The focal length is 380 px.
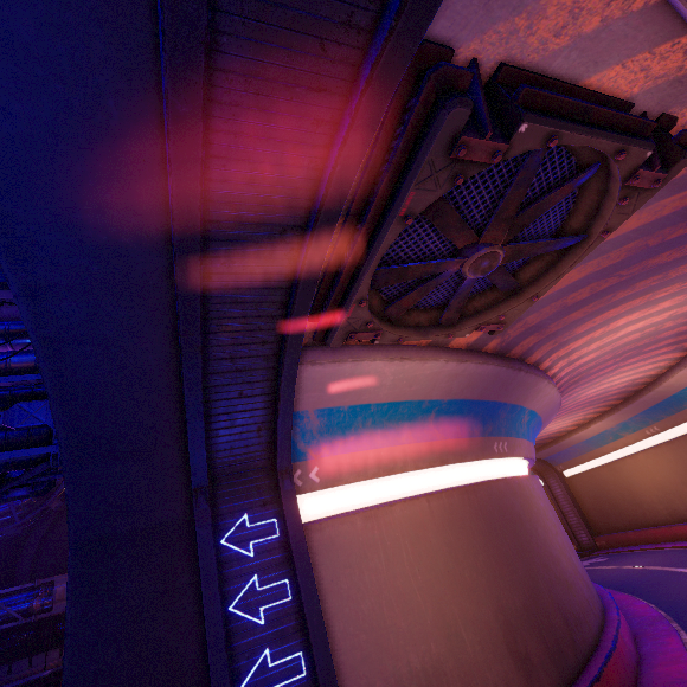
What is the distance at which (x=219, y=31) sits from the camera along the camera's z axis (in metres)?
3.89

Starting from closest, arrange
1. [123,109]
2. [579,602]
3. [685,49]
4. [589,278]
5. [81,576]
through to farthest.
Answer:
[123,109] → [685,49] → [81,576] → [589,278] → [579,602]

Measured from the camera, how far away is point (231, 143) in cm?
500

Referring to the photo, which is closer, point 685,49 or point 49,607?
point 685,49

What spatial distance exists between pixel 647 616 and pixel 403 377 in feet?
65.0

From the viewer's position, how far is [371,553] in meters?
10.5

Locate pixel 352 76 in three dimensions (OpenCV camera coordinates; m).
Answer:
(0.10, -3.16, 4.64)

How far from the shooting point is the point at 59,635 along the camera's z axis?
25729 millimetres

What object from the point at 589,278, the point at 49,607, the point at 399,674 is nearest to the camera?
the point at 399,674

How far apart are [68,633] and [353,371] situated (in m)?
8.23

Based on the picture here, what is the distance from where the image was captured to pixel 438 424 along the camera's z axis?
13.5 metres

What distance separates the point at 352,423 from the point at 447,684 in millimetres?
7032

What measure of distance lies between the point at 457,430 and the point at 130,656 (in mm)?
11352

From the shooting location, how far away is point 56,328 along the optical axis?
6974 millimetres

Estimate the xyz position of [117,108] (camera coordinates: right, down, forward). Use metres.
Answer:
(-2.81, -2.91, 4.77)

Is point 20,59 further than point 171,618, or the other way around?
point 171,618

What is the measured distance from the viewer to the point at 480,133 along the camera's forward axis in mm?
5280

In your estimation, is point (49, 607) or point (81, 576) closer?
point (81, 576)

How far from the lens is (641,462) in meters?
35.7

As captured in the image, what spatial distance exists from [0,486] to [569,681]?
697 inches

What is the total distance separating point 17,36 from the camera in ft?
12.9

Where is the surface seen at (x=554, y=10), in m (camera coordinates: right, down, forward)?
(2.68, -4.22, 5.04)

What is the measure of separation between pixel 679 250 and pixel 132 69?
1517 cm
